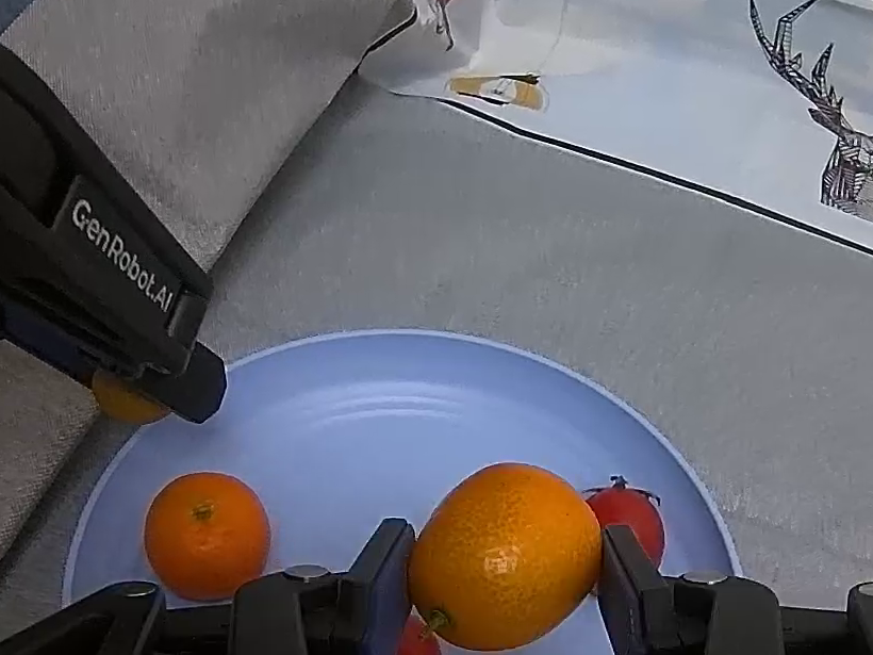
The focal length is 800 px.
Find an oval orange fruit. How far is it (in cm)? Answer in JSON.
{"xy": [505, 551], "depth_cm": 12.0}
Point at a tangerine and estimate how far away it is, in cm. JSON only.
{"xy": [208, 533], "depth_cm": 20.4}
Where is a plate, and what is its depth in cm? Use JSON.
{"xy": [355, 415], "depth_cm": 26.9}
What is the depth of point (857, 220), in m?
0.41
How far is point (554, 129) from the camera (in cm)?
44.6
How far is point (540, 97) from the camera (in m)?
0.47
